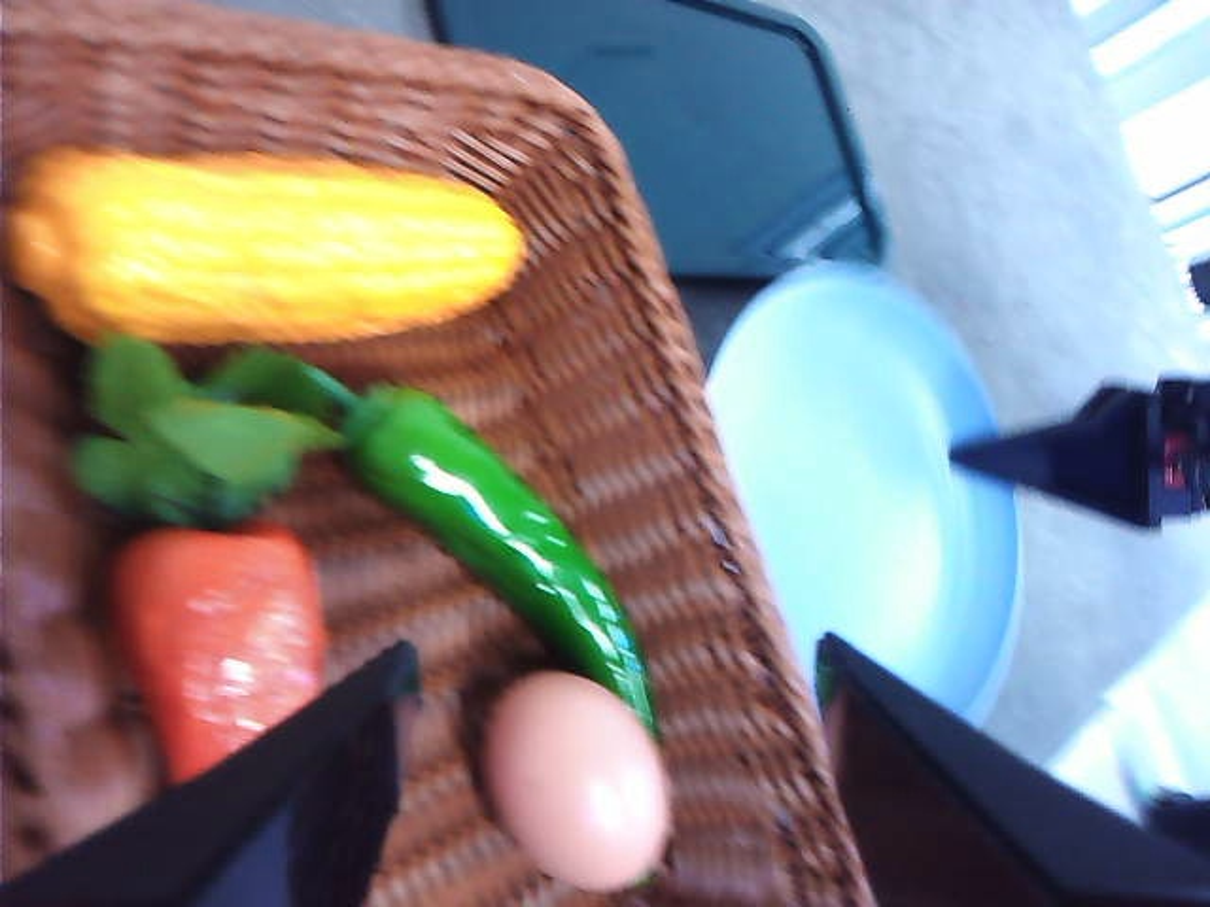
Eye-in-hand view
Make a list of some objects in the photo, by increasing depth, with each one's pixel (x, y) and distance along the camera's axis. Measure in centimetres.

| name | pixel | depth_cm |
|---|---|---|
| yellow corn cob | [214, 248] | 19.3 |
| brown egg | [571, 773] | 22.1 |
| green chili pepper | [405, 444] | 22.6 |
| brown wicker basket | [587, 373] | 28.2 |
| light blue plate | [840, 401] | 41.4 |
| dark teal tray | [730, 118] | 43.7 |

